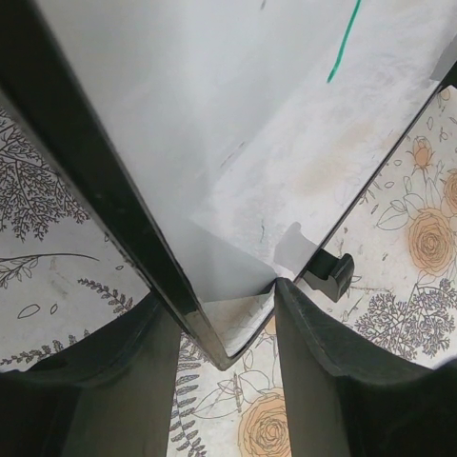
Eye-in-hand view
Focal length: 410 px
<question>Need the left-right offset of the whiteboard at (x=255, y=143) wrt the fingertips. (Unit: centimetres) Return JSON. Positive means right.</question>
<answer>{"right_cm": 0.6}</answer>
